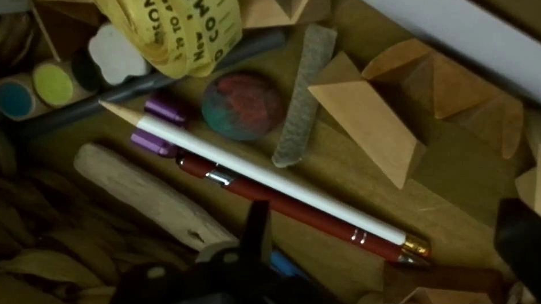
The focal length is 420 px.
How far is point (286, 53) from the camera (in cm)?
19.4
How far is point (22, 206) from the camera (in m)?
0.199
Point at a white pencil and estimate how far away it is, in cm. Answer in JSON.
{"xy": [147, 122], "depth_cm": 19.3}
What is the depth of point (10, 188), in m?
0.198
